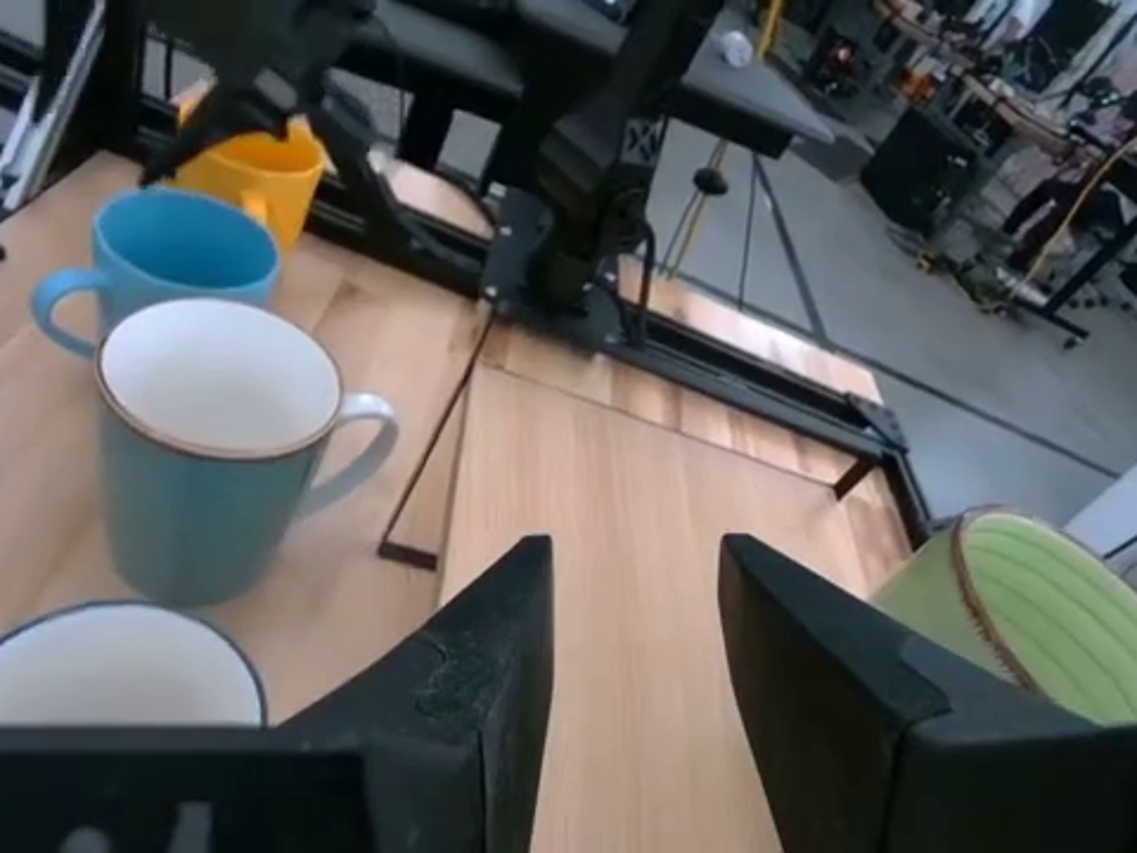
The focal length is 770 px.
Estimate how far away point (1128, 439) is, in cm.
383.4
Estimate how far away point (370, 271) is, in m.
0.606
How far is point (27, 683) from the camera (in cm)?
21.8
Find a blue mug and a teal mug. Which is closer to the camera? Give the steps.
Blue mug: at (181, 247), depth ≈ 42.1 cm
Teal mug: at (228, 406), depth ≈ 30.4 cm
Comparison: 30.4 < 42.1
Answer: teal mug
